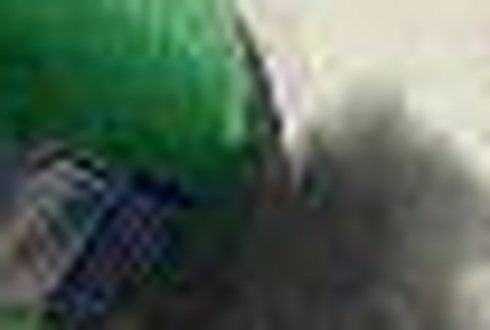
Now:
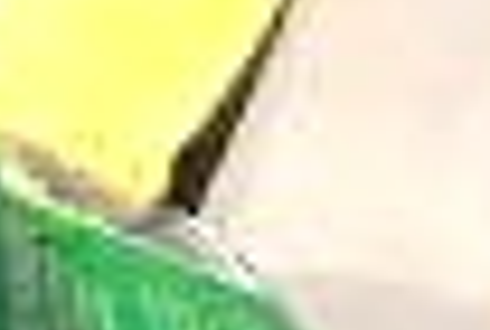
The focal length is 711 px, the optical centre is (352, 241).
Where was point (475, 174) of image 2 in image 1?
out of view
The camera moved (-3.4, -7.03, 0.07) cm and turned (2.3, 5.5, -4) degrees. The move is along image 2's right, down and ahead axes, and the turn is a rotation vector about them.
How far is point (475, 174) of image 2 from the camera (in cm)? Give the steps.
In image 1: out of view, so can't triangulate
Estimated depth ≈ 13.3 cm
